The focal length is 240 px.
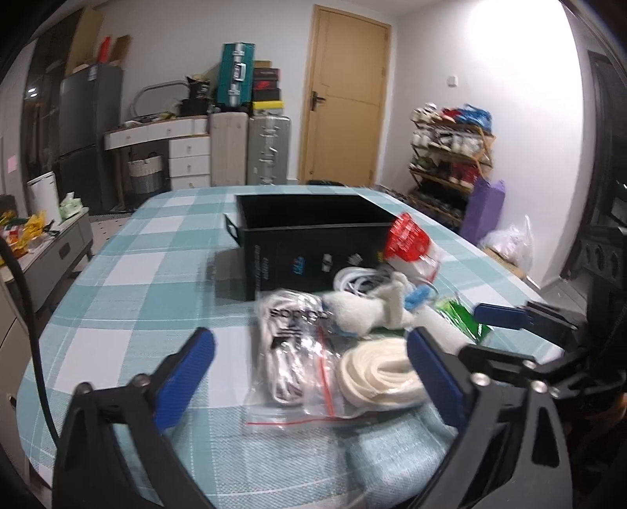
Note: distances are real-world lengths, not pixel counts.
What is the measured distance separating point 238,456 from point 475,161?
1.673 m

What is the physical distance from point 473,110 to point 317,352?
1.788 m

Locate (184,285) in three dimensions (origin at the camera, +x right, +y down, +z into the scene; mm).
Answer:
(-137, 27, 233)

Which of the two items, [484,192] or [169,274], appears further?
[484,192]

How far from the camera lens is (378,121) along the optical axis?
2.331 m

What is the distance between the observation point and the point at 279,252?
0.208 metres

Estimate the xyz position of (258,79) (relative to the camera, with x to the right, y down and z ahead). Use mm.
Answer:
(-451, -1528, 1573)

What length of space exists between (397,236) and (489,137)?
1.661 meters

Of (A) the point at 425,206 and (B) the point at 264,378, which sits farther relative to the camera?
(A) the point at 425,206

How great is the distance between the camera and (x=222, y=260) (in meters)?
0.288

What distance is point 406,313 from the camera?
17.9cm

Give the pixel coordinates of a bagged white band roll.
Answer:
(376, 372)

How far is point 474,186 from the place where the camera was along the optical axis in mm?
1182

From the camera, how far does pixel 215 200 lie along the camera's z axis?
503 mm

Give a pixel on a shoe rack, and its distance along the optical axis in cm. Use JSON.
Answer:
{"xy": [451, 165], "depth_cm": 141.5}

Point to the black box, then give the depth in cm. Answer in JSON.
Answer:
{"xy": [314, 235], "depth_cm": 21.2}

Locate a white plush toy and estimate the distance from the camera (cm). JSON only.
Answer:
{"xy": [368, 313], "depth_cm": 16.7}

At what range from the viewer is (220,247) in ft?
1.036

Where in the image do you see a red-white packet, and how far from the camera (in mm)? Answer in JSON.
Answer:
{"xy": [412, 243], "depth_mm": 210}

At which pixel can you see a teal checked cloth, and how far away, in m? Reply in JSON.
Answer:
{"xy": [137, 294], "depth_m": 0.207}

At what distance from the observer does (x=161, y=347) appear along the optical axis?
159mm

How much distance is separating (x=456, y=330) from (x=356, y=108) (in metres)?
2.681

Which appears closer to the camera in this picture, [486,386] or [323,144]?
[486,386]
